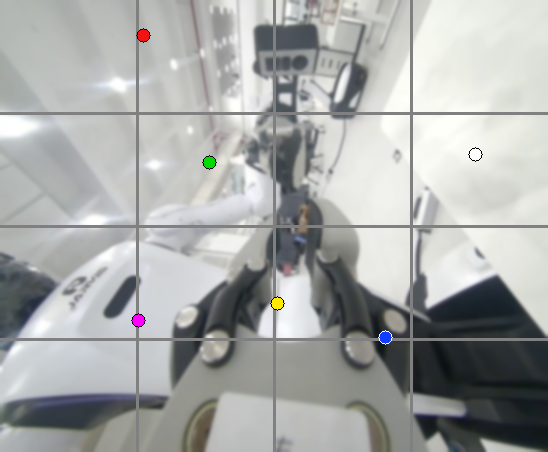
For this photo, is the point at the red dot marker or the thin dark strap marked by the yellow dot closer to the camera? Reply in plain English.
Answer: In the comparison between the point at the red dot marker and the thin dark strap marked by the yellow dot, the closer to the camera is the thin dark strap marked by the yellow dot.
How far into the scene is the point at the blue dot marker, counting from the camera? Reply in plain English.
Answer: From the lens, the point at the blue dot marker is about 6.3 centimetres away.
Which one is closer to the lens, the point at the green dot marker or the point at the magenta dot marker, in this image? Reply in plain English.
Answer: Depth-wise, of the point at the green dot marker and the point at the magenta dot marker, the nearer is the point at the magenta dot marker.
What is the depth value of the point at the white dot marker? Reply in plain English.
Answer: From the lens, the point at the white dot marker is about 28.1 centimetres away.
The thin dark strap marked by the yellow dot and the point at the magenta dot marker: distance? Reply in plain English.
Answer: The point at the magenta dot marker lies at a distance from the thin dark strap marked by the yellow dot of about 22.9 centimetres.
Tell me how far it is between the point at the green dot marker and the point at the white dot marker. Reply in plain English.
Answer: The distance from the point at the green dot marker to the point at the white dot marker is 809.5 centimetres.
